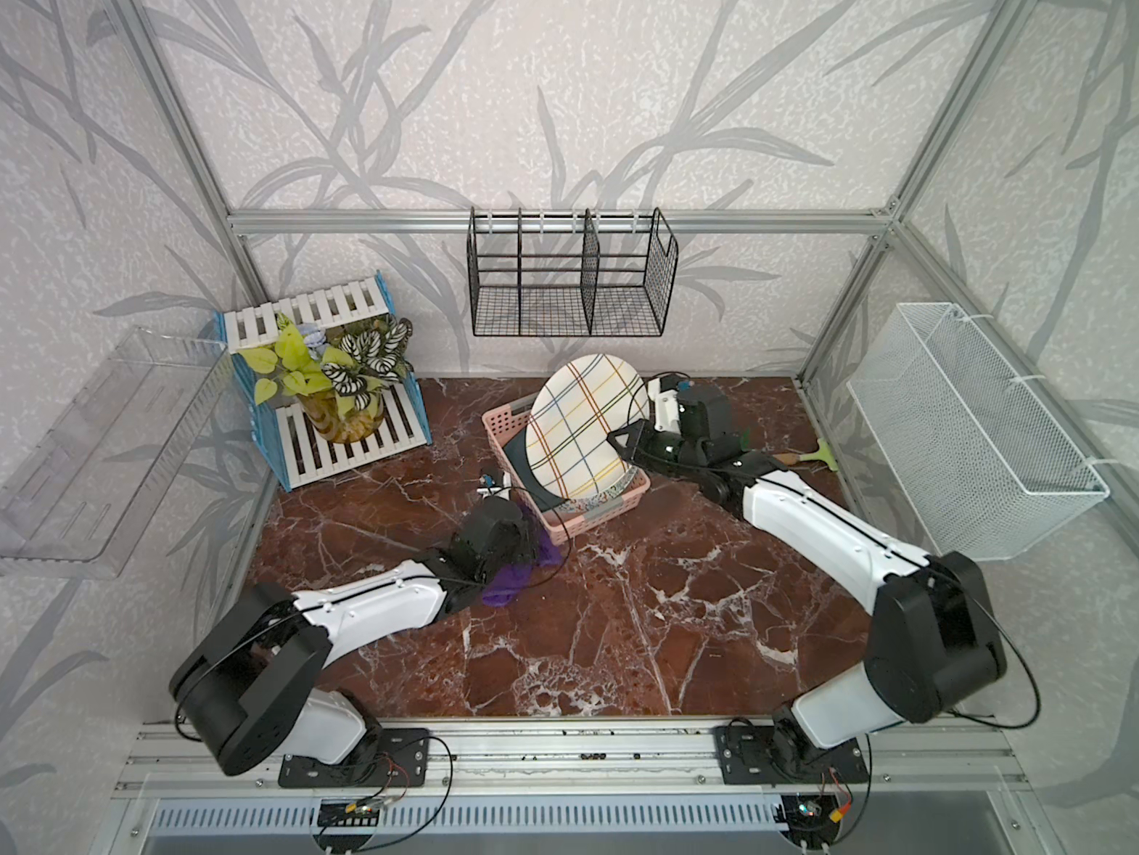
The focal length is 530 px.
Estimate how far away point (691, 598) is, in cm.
90.0
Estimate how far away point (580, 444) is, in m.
0.90
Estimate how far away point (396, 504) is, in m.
1.02
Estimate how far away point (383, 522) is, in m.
1.00
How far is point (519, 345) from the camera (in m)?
1.21
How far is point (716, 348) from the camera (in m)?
1.23
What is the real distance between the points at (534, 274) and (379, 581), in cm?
70.9
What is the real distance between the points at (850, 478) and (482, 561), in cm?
85.6
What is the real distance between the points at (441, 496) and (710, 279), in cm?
69.4
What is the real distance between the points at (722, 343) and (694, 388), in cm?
56.7
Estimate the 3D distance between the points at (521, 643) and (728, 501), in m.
0.42
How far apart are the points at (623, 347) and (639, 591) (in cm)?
55.5
